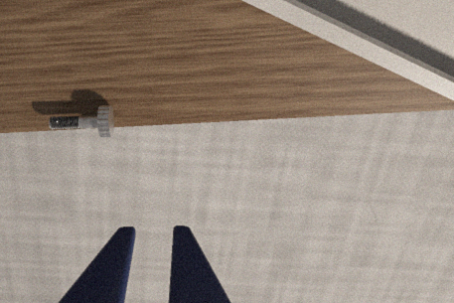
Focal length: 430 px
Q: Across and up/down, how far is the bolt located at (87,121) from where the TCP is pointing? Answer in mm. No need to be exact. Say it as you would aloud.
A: Left twenty-nine millimetres / up two millimetres
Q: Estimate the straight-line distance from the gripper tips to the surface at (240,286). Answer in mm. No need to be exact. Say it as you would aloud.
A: One hundred twenty-one millimetres
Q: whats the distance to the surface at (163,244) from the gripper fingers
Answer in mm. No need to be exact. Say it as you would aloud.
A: Ninety-six millimetres
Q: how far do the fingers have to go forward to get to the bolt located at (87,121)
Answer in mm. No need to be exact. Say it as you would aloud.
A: Sixty millimetres
